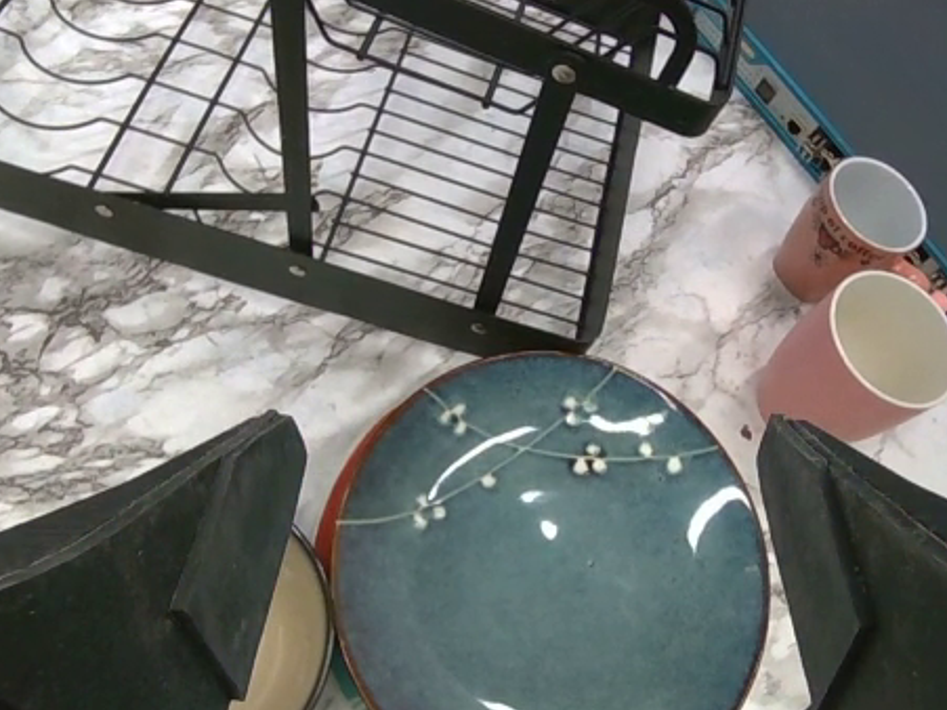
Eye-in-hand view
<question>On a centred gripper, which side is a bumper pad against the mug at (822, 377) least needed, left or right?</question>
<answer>left</answer>
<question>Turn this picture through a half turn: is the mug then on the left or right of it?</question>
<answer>left</answer>
